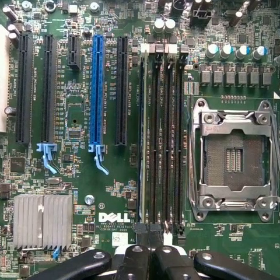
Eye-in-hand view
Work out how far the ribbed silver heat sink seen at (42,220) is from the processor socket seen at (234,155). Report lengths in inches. ~6.7 in
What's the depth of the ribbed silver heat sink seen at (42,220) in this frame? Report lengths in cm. About 18.5 cm from the camera.
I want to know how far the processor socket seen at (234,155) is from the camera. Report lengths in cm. 19.6 cm from the camera.
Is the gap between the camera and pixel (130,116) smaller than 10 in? yes
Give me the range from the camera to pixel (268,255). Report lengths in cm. Roughly 19.6 cm.
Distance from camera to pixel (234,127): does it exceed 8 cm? yes
